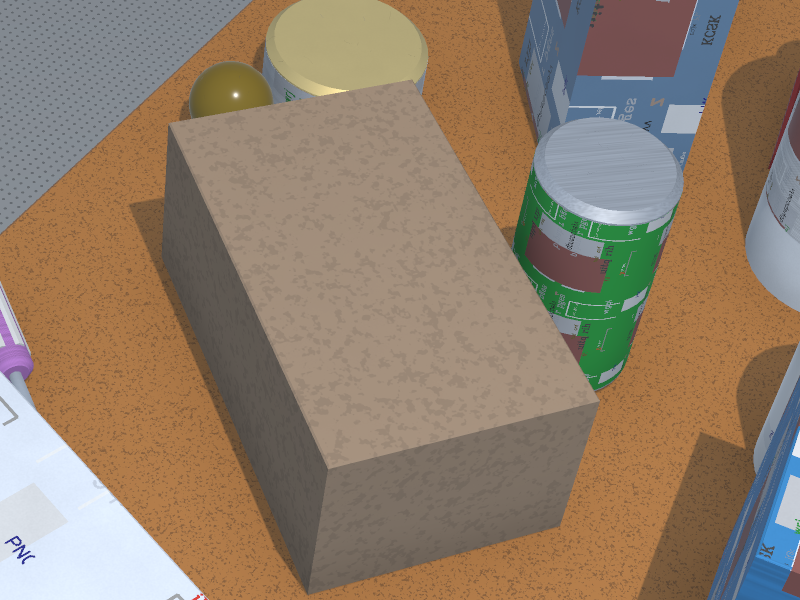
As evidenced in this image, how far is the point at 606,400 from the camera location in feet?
2.970

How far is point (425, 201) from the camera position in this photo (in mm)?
851

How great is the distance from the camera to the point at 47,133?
2.104 m

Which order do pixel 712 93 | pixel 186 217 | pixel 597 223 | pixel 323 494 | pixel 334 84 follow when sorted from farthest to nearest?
1. pixel 712 93
2. pixel 334 84
3. pixel 186 217
4. pixel 597 223
5. pixel 323 494

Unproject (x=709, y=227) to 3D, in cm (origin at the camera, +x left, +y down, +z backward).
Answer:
(-15.9, -3.7, -99.2)

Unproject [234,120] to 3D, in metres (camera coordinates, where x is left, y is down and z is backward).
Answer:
(0.075, -0.081, -0.870)

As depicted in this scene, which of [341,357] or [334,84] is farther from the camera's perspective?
[334,84]

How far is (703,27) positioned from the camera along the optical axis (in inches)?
36.46

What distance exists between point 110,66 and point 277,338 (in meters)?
1.457

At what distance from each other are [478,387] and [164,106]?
0.984 feet

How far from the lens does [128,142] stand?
98.0 centimetres

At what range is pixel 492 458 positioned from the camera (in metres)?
0.788

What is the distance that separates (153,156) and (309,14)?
0.115 meters

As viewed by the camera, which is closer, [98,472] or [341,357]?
[341,357]

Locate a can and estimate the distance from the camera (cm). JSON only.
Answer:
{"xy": [341, 49], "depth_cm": 99.6}

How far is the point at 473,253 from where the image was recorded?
2.734 ft

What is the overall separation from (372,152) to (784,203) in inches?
8.27

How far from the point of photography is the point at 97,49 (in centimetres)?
220.5
